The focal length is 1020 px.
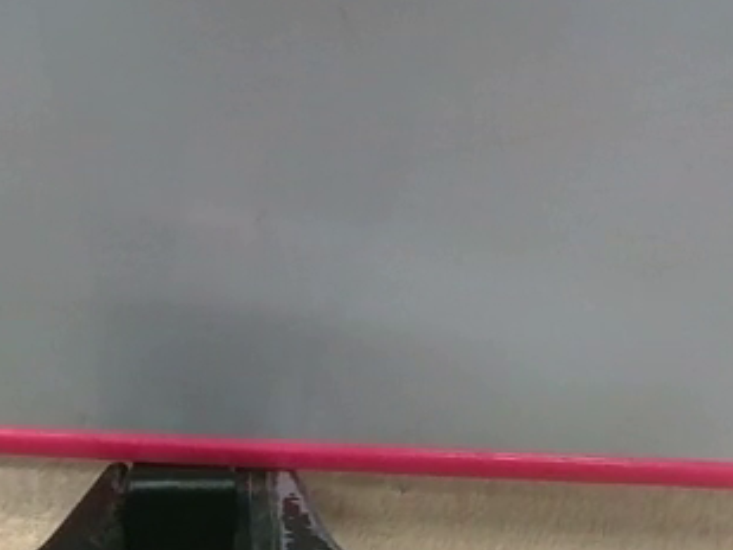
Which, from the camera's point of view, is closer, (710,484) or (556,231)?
(556,231)

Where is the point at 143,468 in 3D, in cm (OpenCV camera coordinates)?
(-3.0, 2.5, 13.1)

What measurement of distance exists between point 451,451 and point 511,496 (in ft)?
0.084

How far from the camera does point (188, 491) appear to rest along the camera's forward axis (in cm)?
12.3

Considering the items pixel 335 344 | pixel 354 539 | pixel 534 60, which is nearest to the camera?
pixel 534 60

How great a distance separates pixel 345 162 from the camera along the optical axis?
10.9cm

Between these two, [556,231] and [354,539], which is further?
[354,539]

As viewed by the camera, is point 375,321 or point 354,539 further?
point 354,539

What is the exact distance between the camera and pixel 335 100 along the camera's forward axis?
105 mm

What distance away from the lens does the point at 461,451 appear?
136mm

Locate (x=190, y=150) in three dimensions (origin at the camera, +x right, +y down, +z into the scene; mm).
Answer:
(-19, -13, 108)

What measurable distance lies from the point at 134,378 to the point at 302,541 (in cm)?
3.2

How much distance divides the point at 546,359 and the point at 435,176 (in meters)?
0.031

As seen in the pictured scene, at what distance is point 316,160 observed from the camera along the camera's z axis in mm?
109

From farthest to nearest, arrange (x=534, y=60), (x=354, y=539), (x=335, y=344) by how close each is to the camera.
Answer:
(x=354, y=539) → (x=335, y=344) → (x=534, y=60)

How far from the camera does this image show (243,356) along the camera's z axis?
0.412ft

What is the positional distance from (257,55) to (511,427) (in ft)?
0.200

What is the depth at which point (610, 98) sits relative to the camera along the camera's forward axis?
0.348 feet

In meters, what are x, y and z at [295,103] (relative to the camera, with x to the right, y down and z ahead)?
(-0.008, -0.018, 0.105)

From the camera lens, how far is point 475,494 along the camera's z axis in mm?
156

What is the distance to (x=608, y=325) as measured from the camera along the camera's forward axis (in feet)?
0.408

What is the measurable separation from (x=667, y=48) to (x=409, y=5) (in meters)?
0.026

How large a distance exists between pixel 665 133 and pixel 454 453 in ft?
0.166
